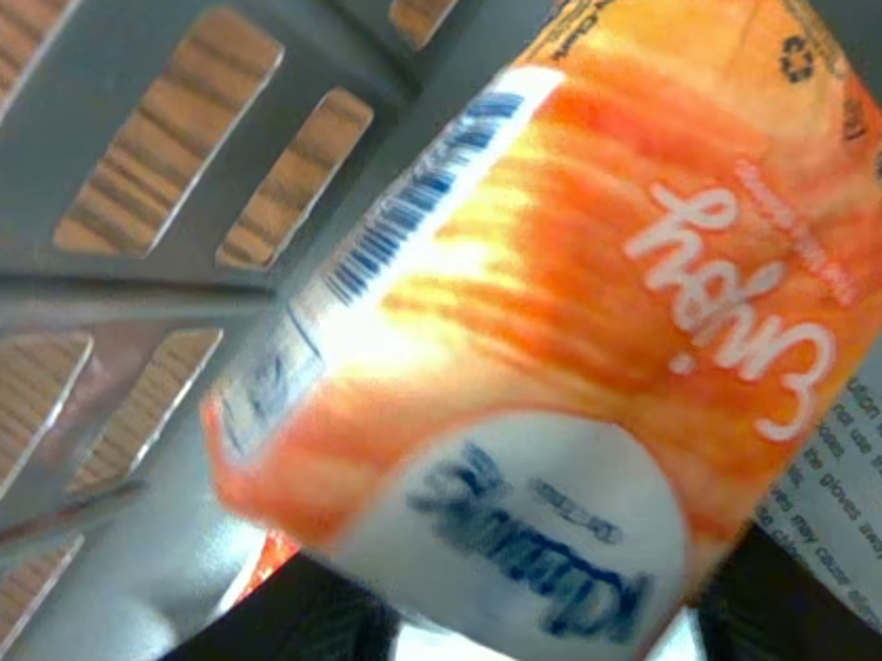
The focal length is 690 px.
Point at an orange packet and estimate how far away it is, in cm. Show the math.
Pixel: (512, 419)
Opposite edges: (369, 585), (843, 57)
Size in pixels = √((843 − 369)² + (585 − 57)²) = 710 px
True size ≈ 6.8 cm
Depth = focal length × true size / size in pixels = 690 × 6.8 / 710 = 6.6 cm
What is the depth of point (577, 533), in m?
0.07
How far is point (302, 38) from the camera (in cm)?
7.0
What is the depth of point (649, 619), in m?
0.07
